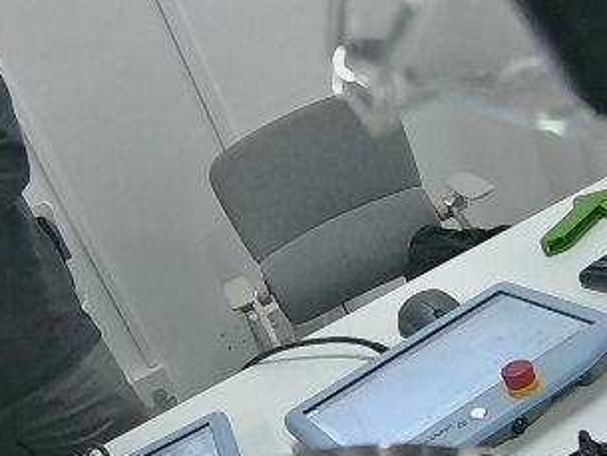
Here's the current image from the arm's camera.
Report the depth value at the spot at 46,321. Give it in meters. Approx. 1.398 meters.
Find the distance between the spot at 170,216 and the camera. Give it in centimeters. Approx. 239.4 centimeters.
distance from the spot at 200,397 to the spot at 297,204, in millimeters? Approx. 942 millimeters.
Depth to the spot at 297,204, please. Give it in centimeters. Approx. 206.0 centimeters.
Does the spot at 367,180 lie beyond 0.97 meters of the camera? Yes.
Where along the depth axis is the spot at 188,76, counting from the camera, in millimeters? Approx. 2362 millimeters.
